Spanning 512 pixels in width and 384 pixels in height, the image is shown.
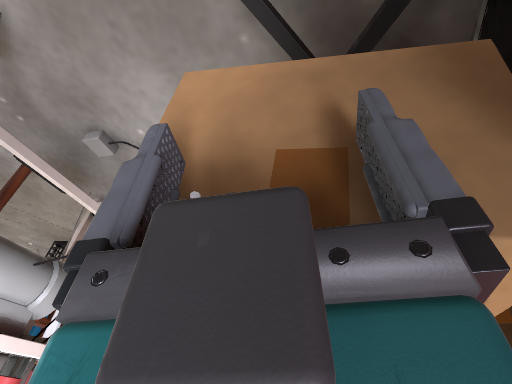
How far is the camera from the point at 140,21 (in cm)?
77.7

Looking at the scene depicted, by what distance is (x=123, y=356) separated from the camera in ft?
0.130

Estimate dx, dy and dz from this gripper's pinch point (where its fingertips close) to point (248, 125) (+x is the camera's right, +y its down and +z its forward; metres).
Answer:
(-0.009, -0.013, 0.047)

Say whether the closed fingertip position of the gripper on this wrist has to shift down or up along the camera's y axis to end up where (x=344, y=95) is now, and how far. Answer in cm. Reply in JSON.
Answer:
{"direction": "up", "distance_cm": 3.3}

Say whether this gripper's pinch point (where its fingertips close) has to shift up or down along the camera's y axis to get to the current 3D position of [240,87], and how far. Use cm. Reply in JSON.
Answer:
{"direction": "up", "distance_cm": 5.0}

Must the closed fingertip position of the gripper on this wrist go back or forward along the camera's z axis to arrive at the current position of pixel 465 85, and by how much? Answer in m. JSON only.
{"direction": "forward", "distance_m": 0.027}

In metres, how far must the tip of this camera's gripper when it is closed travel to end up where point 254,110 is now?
0.062

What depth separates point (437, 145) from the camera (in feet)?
0.523

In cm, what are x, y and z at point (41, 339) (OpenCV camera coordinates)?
(-85.0, 58.4, 116.8)

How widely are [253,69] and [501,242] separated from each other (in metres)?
0.201

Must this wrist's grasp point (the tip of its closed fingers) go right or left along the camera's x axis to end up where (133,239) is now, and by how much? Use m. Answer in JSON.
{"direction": "left", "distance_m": 0.049}

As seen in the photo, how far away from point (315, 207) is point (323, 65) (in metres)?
0.131

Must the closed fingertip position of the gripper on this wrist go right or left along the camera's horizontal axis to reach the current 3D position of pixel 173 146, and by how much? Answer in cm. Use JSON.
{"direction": "left", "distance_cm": 4.7}

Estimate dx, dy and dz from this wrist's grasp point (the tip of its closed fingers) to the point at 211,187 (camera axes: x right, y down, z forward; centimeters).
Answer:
(-3.0, 3.0, 2.0)

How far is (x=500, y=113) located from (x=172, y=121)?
8.19 inches

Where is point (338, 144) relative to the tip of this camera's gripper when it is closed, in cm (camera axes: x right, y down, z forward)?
(4.5, 0.4, 2.0)

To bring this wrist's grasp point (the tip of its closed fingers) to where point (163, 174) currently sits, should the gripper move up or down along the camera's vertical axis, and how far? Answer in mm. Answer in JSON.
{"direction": "down", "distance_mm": 24}

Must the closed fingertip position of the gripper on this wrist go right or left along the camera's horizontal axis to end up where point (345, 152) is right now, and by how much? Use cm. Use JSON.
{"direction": "right", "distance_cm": 4.8}

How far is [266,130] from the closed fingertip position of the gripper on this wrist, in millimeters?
41

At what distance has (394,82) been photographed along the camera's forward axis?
0.197 metres
